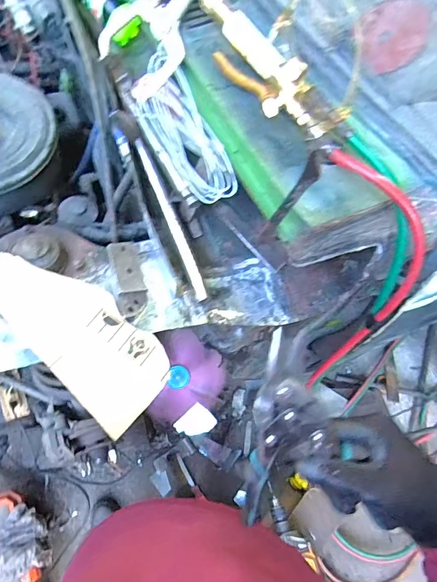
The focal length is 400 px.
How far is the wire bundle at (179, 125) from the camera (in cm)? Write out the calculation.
Endpoints: (150, 56), (226, 199)
Real span ≈ 22.4 cm
Apparent span = sqrt((226 - 150)^2 + (199 - 56)^2) = 162 px
Depth = focal length * real span / apparent span = 400 * 22.4 / 162 = 55.3 cm
